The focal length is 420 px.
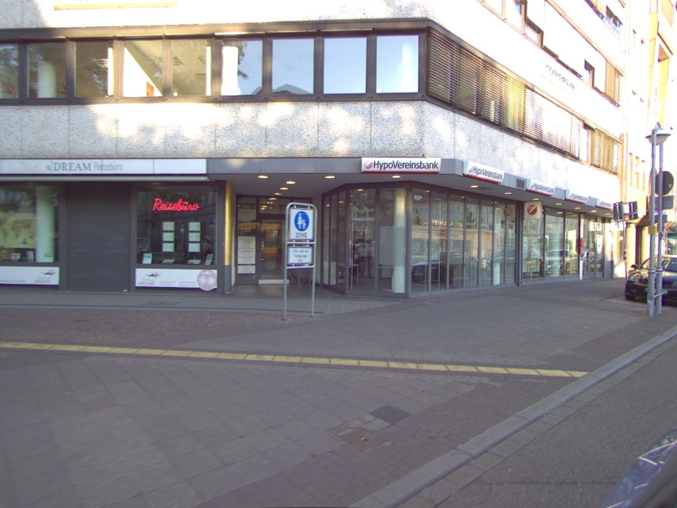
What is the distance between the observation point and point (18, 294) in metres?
10.5

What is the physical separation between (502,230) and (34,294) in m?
14.4

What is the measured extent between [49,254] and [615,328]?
1403cm

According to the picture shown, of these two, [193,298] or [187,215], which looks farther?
[187,215]

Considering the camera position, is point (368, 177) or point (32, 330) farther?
point (368, 177)

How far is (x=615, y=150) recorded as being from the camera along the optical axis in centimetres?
2089

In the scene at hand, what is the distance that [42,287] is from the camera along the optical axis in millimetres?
11378

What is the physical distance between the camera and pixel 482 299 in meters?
11.2

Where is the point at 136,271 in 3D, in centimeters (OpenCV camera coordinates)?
(-558, 48, 1131)

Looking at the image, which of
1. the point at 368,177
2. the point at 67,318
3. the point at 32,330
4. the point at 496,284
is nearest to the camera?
the point at 32,330

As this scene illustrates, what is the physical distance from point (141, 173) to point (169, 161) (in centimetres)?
85

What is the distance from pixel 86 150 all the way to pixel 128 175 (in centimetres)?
172

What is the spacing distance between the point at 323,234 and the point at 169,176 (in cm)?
543

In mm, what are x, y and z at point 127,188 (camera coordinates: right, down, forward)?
(-5874, -1762, 11360)

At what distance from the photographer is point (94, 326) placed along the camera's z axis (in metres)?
6.87

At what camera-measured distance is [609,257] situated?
22364 mm

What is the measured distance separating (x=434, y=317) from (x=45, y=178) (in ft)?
32.8

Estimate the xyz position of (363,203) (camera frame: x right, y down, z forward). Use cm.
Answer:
(104, -204, 1786)

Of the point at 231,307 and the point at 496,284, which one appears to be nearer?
the point at 231,307

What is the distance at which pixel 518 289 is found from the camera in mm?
13748

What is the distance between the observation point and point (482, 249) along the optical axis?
46.6 feet

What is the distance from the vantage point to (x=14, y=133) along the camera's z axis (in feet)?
35.5

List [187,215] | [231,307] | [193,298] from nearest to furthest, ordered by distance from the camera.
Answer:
[231,307] < [193,298] < [187,215]
